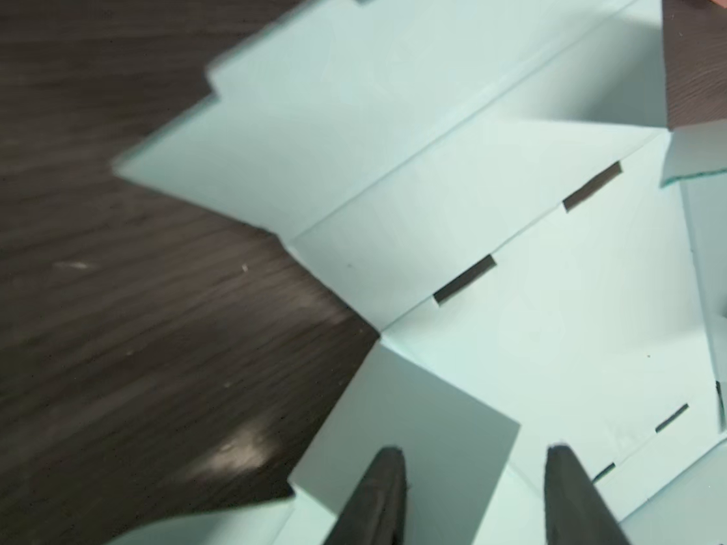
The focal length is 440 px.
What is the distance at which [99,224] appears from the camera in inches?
3.92

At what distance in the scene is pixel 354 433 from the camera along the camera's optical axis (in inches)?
4.80

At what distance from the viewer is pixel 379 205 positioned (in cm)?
10.2

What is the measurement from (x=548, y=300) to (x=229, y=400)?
92mm

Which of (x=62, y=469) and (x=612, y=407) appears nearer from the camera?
(x=62, y=469)

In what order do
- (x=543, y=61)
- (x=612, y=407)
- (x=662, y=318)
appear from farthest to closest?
(x=612, y=407)
(x=662, y=318)
(x=543, y=61)

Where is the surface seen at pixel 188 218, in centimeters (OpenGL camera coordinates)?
(-3.6, 1.2, -10.7)

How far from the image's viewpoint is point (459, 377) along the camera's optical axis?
5.55 inches

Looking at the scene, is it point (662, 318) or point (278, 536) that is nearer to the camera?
point (278, 536)

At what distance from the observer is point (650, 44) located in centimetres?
8.6

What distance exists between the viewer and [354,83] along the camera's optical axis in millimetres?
77

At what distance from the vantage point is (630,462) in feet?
0.631

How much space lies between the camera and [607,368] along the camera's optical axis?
15.5 centimetres

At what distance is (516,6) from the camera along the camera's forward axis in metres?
0.070

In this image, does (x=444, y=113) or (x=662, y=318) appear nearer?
(x=444, y=113)

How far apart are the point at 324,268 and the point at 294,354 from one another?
26 millimetres

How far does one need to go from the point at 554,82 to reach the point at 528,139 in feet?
0.046

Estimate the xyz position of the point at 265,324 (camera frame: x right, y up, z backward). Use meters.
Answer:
(-0.022, -0.011, -0.120)

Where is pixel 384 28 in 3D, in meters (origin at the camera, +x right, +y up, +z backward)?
(0.004, 0.037, -0.068)

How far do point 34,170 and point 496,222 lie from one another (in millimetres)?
94

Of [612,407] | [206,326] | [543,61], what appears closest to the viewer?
[543,61]

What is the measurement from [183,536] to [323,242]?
0.067 m

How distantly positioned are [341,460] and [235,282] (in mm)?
49
